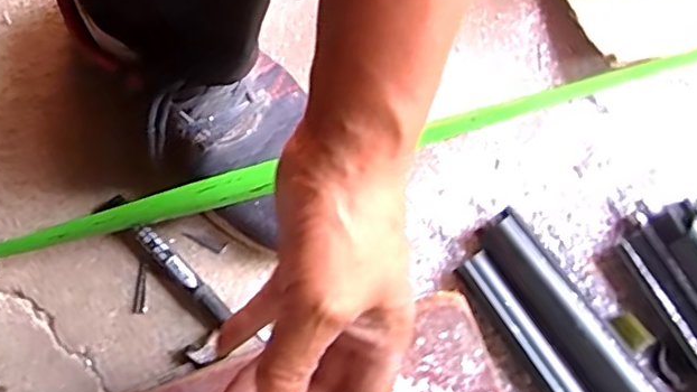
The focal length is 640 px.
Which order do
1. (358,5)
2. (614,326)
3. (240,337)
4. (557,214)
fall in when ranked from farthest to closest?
(557,214) → (614,326) → (240,337) → (358,5)

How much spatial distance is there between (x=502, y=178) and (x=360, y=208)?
0.858ft

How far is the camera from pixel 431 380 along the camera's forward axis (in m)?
0.432

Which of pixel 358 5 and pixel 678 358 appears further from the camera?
pixel 678 358

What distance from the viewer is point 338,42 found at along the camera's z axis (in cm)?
27.5

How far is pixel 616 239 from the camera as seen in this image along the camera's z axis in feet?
1.600

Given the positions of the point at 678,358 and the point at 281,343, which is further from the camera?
the point at 678,358

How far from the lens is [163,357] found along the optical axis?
1.485ft

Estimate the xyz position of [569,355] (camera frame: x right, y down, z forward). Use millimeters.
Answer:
(159, 115, 461)

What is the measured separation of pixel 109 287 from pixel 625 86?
1.429 ft

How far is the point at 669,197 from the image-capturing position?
1.644ft

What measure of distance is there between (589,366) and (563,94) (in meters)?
0.197

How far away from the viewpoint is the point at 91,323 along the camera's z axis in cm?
45.8

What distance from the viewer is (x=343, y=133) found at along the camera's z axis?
273 mm

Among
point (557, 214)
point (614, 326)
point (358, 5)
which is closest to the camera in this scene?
point (358, 5)

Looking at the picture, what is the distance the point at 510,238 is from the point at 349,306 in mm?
232

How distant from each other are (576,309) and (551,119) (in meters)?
0.157

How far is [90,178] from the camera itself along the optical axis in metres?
0.486

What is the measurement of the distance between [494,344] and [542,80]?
0.221 metres

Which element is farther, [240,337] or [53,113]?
[53,113]

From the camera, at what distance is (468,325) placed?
0.440 meters

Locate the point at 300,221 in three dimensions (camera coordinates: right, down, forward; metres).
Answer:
(-0.020, 0.011, 0.274)

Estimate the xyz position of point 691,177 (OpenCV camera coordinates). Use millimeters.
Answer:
(270, -15, 509)
